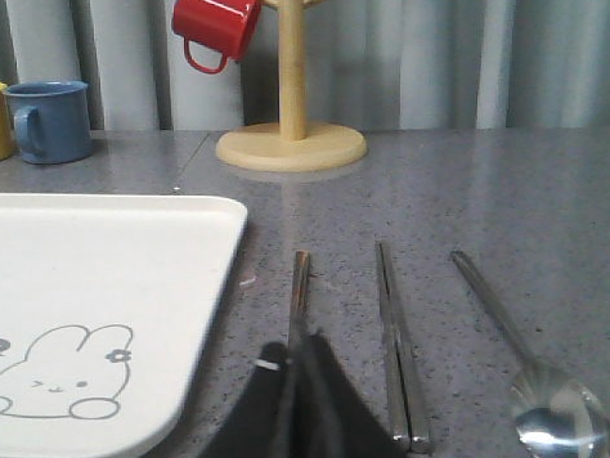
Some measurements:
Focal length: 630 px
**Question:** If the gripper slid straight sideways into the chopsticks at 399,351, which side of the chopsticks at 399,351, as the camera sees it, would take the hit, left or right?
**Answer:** Left

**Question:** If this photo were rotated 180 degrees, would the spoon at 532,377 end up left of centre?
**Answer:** Yes

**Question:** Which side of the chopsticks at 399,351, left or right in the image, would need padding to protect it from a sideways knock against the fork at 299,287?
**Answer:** Left

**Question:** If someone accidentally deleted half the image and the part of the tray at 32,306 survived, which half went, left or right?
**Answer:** Right

